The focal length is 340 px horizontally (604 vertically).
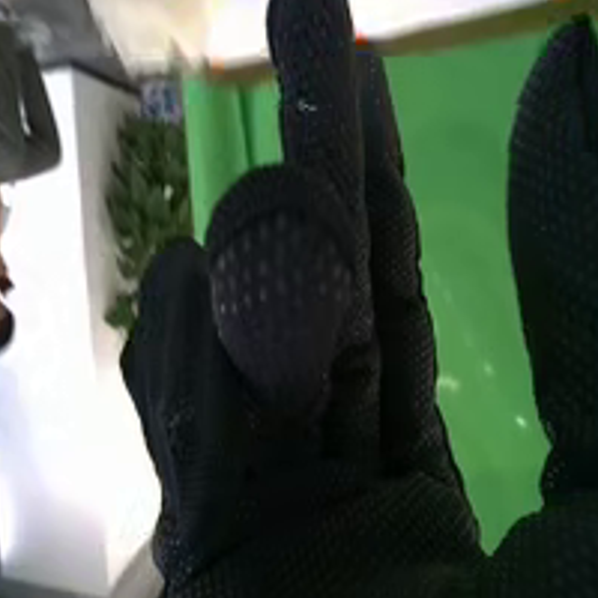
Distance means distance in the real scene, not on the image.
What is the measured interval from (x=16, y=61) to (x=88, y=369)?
1231mm

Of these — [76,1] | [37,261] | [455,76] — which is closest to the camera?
[455,76]

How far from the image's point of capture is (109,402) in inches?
103.70

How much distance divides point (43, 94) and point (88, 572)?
197.5 cm

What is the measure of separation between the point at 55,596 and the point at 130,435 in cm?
86.9

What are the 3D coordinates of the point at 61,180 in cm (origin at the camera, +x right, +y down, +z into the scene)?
(-169.5, -47.5, 245.2)

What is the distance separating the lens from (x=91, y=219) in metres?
2.484

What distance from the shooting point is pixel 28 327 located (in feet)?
8.477

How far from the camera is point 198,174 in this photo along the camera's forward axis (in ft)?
4.364

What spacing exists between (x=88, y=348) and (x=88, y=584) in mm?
1046

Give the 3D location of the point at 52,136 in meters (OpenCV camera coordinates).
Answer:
(-1.400, -0.521, 1.951)

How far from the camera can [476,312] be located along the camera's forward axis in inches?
42.08

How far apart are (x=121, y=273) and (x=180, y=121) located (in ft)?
2.696

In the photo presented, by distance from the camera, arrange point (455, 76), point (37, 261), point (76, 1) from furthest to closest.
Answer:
point (37, 261), point (76, 1), point (455, 76)

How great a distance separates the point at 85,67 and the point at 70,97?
6.20 inches

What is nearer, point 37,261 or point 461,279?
point 461,279

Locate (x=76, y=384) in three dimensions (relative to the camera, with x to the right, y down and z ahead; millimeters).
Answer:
(-1650, 356, 2552)

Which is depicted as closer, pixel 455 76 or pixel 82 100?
pixel 455 76

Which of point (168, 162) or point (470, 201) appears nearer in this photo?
point (470, 201)

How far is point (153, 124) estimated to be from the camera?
2599 millimetres

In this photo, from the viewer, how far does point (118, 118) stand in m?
2.642

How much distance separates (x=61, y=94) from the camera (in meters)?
2.378

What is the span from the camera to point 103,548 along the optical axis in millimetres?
2614
